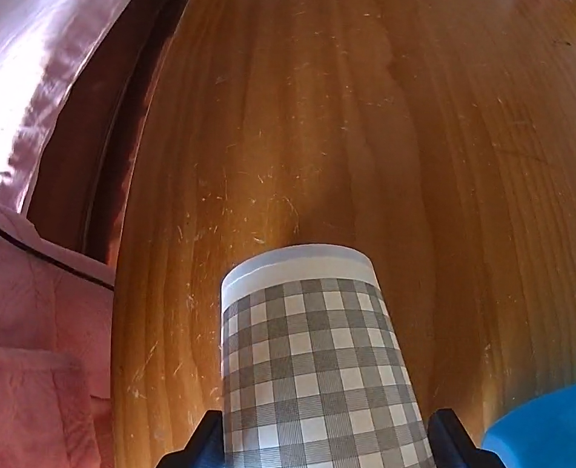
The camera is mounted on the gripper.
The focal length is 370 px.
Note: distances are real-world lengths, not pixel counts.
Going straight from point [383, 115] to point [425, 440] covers 157 mm.
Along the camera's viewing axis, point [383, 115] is 185 mm out.
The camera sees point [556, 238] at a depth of 150 mm.
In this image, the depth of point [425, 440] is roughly 81 mm.
